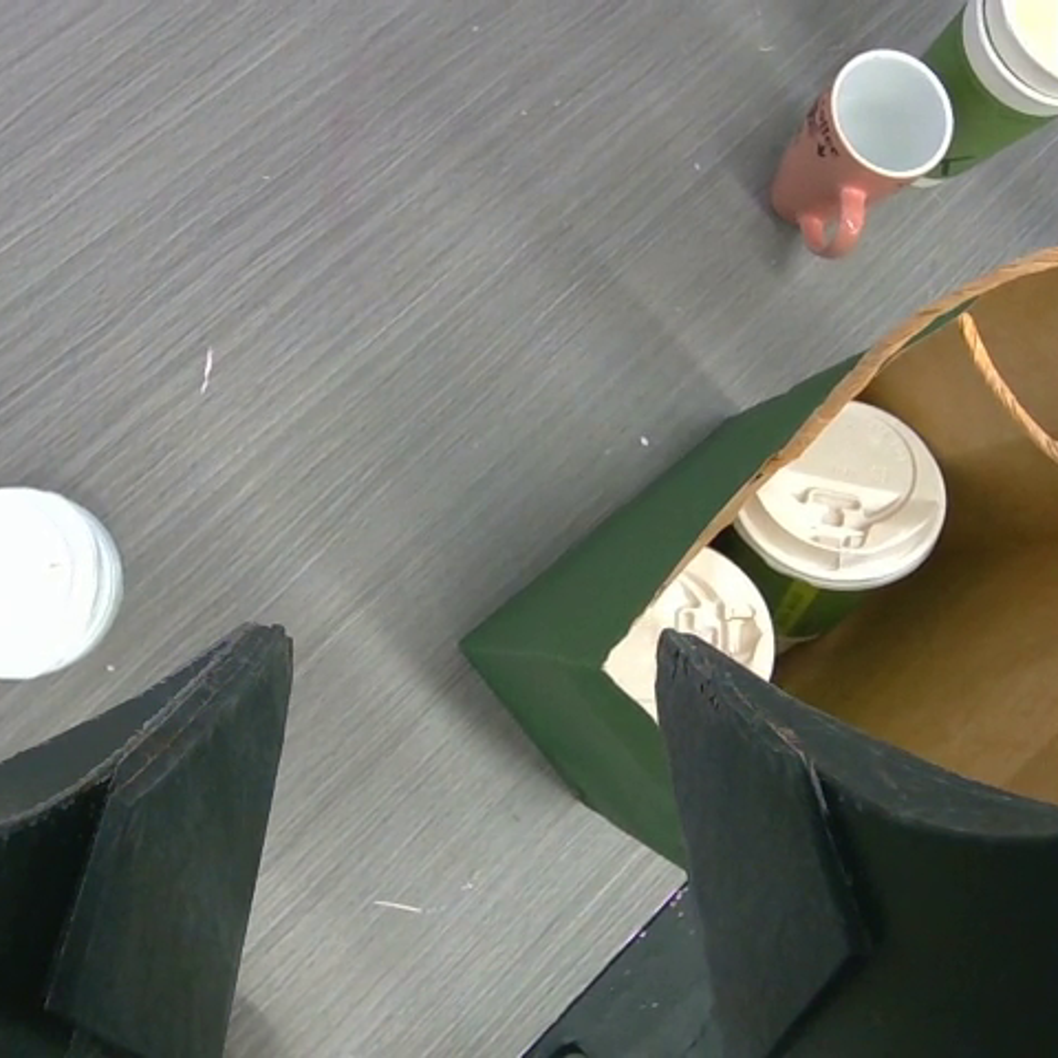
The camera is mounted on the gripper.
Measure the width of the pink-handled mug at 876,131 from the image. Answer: Roughly 6.1cm.
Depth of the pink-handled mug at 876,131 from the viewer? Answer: 45.3cm, roughly.
